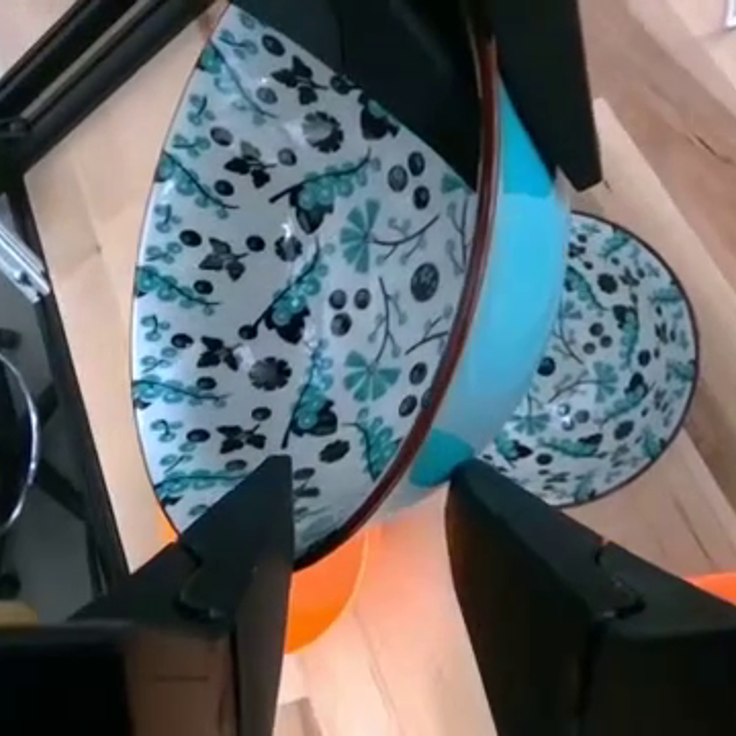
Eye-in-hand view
Question: Is the floral patterned bowl seen at (593, 426) left or right of the fingertips from this viewpoint?
1: left 2: right
Answer: 2

Question: Which way along the image's horizontal axis does the smooth round orange bowl seen at (326, 583) need to go to meet the floral patterned bowl seen at (593, 426)? Pick left or right.
1: left 2: right
Answer: 2

Question: In the image, should the smooth round orange bowl seen at (326, 583) move up or down to reach the floral patterned bowl seen at (593, 426)?
1: up 2: down
Answer: 1

Question: Is it true that advancing the gripper 30 cm would make its fingertips undershoot the floral patterned bowl seen at (593, 426)?
1: Yes 2: No
Answer: 2

